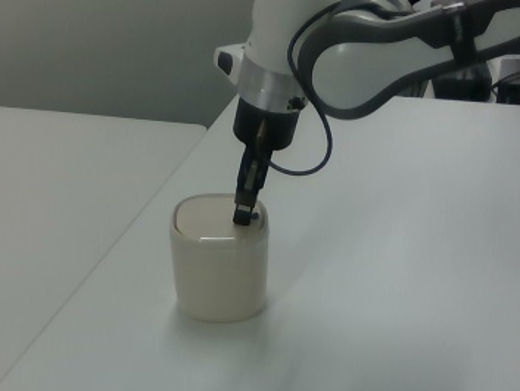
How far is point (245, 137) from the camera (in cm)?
106.8
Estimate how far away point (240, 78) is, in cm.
103.5
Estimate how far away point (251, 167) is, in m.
1.08
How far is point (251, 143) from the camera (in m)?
1.07
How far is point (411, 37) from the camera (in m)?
0.85
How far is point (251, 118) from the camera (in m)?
1.05
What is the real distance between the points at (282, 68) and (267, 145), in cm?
10.1
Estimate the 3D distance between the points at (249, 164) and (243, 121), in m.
0.05
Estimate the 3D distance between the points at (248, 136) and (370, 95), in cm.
20.7
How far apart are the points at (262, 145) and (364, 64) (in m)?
0.21
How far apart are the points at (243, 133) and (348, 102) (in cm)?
19.4
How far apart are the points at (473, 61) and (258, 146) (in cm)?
28.5
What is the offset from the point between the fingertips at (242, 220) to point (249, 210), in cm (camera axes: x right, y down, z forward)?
0.8, -1.1, -2.1
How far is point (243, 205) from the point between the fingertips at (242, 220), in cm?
3.3
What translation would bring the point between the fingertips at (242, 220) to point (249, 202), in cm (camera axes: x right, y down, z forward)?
0.6, -1.5, -5.7
